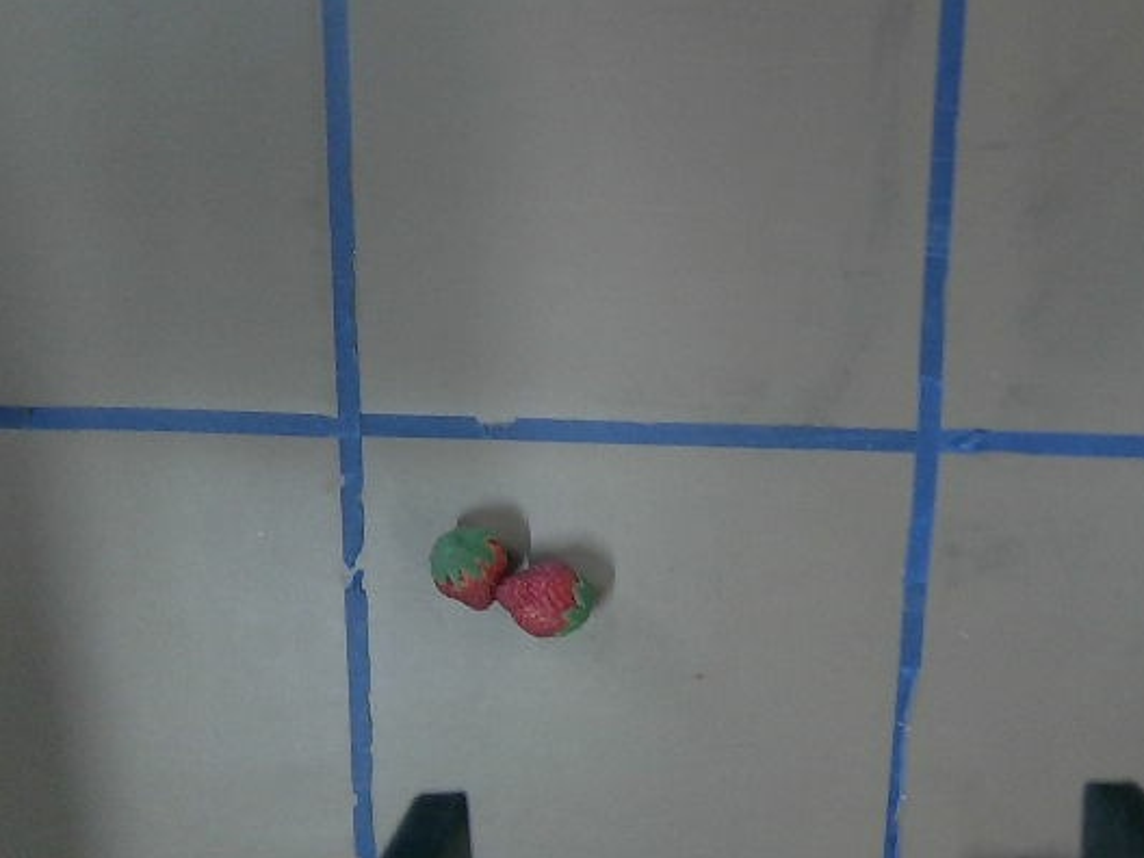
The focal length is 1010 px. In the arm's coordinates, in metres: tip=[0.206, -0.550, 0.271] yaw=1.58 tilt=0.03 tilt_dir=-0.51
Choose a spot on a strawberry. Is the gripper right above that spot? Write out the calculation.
Strawberry: pixel (549, 596)
Spot straight below the gripper: (739, 498)
Gap right in the image ~ -0.078 m
Gap up in the image ~ -0.033 m
Image right, in the arm's axes = (cos(yaw), sin(yaw)) = (cos(1.58), sin(1.58)) = (-0.009, 1.000)
Image up, in the arm's axes = (-sin(yaw), cos(yaw)) = (-1.000, -0.009)
Move = gap right * image right + gap up * image up = -0.078 * (-0.009, 1.000) + (-0.033) * (-1.000, -0.009) = (0.034, -0.078) m
Target = tip + move = (0.206, -0.550) + (0.034, -0.078) = (0.240, -0.628) m
Length of the move = sqrt(0.034**2 + (-0.078)**2) = 0.085 m
Lined up (within 0.02 m)? 0.085 >= 0.02, so no
